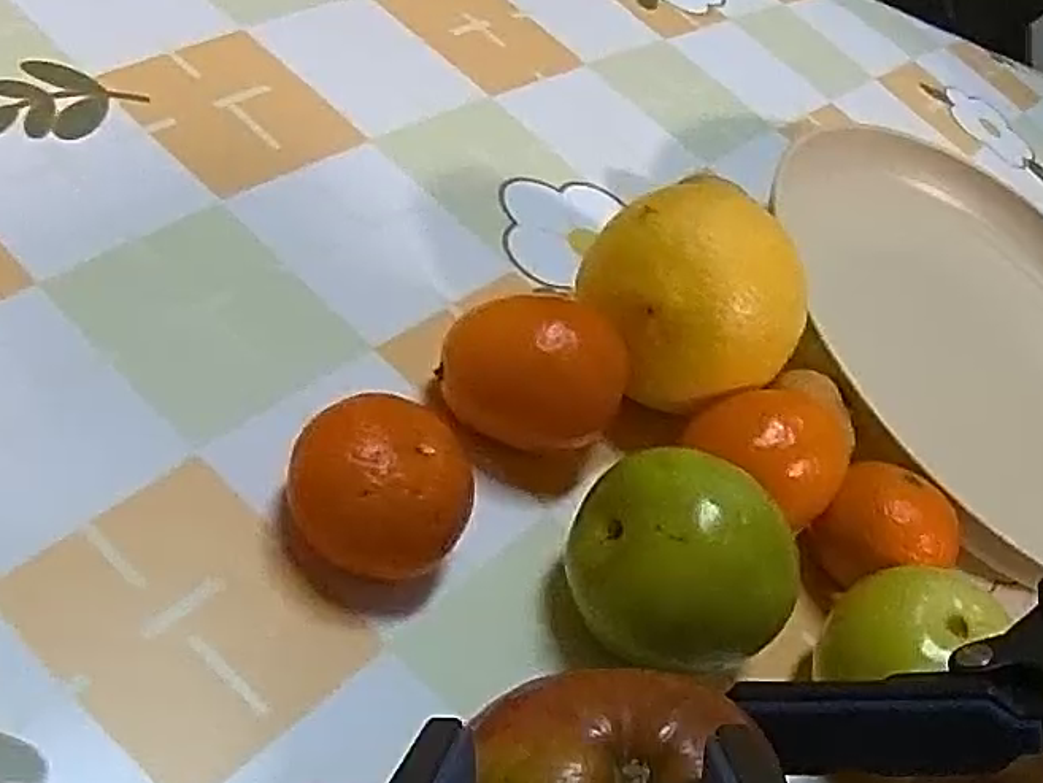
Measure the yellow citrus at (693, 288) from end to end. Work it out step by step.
Actual size ≈ 5.1 cm
Endpoints: (645, 196), (746, 389)
Apparent size = √((746 - 645)² + (389 - 196)²) = 218 px
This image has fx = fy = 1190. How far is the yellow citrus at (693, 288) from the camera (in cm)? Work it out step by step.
Distance = focal length × actual size / apparent size = 1190 × 5.1 / 218 = 27.8 cm
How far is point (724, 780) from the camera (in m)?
0.136
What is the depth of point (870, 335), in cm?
35.9
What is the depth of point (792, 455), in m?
0.270
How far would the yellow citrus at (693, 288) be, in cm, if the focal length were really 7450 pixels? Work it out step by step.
Distance = focal length × actual size / apparent size = 7450 × 5.1 / 218 = 174.3 cm
